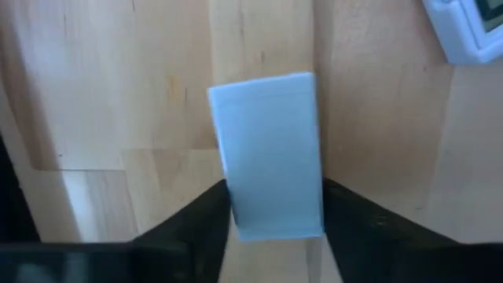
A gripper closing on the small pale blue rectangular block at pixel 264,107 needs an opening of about 3 cm.
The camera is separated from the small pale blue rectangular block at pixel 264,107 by 8 cm.
